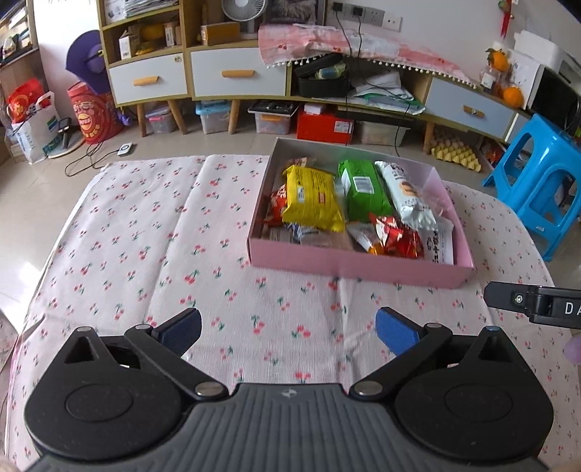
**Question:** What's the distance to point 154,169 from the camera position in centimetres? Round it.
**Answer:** 39

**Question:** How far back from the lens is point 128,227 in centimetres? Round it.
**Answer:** 31

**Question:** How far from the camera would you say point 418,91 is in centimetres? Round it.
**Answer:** 87

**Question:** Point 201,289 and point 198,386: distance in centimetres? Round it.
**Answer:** 22

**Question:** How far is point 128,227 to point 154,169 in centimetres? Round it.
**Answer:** 12

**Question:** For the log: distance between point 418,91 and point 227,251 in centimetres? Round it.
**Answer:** 104

